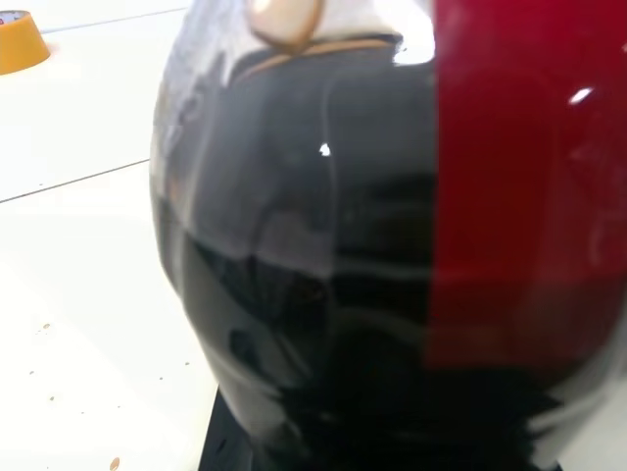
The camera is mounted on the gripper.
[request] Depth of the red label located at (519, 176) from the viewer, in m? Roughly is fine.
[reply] 0.10m
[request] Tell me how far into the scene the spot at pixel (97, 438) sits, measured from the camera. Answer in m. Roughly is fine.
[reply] 0.12m
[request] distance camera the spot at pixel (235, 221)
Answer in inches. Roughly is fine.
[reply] 4in
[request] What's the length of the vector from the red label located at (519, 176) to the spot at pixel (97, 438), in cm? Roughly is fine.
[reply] 15cm
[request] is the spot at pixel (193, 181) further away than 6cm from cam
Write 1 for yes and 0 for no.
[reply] 1
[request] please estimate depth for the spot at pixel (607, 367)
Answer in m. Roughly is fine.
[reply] 0.10m
